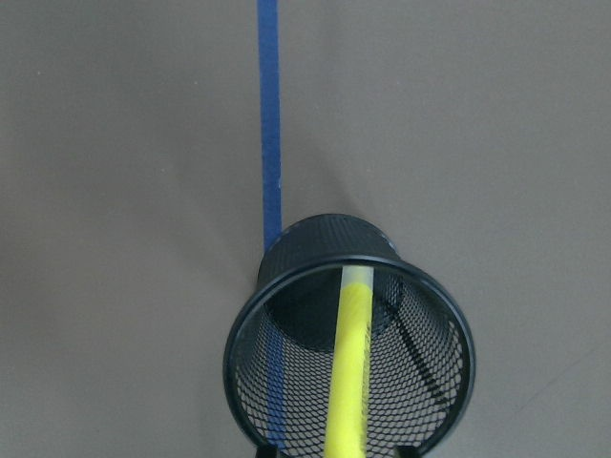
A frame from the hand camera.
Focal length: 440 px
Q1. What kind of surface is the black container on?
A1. It is on a plain, flat grey surface with a blue line on it.

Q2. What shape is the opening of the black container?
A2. Round, like a circle

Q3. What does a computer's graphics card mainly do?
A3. It renders images for the display

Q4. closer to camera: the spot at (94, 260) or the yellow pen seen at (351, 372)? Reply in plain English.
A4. Between the spot at (94, 260) and the yellow pen seen at (351, 372), the one more in the foreground is the yellow pen seen at (351, 372).

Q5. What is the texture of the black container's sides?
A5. Its sides are a fine mesh with many tiny holes.

